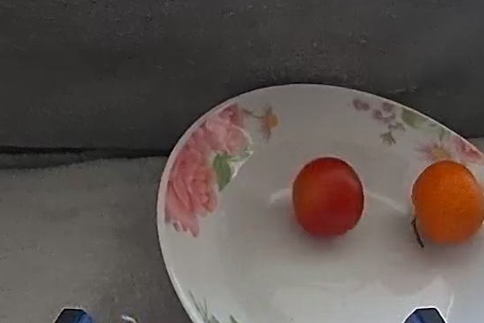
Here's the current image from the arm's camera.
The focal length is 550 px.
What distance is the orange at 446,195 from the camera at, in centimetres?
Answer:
21.7 centimetres
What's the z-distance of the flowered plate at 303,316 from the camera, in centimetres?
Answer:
20.5 centimetres
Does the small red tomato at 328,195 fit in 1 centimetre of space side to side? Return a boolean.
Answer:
false
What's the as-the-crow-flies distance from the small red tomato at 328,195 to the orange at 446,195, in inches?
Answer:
2.0 inches
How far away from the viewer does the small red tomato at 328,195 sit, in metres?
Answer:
0.225 metres
